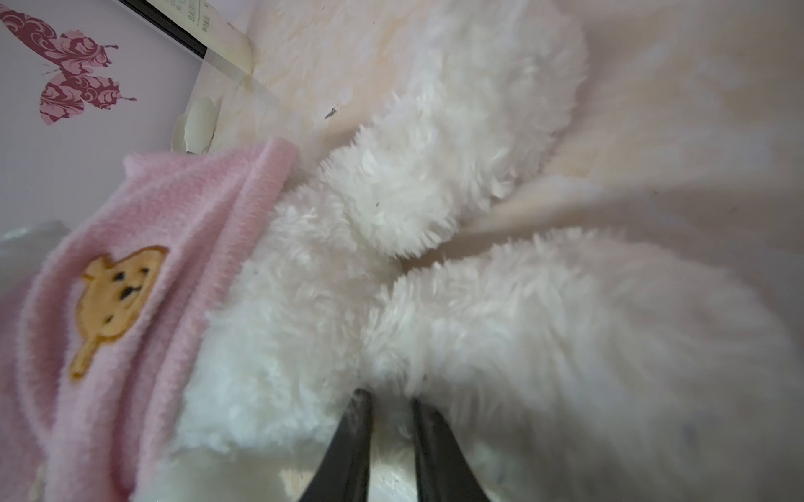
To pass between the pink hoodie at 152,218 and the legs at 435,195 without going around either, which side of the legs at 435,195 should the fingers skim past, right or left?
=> Left.
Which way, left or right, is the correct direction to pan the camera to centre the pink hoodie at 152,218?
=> Left.
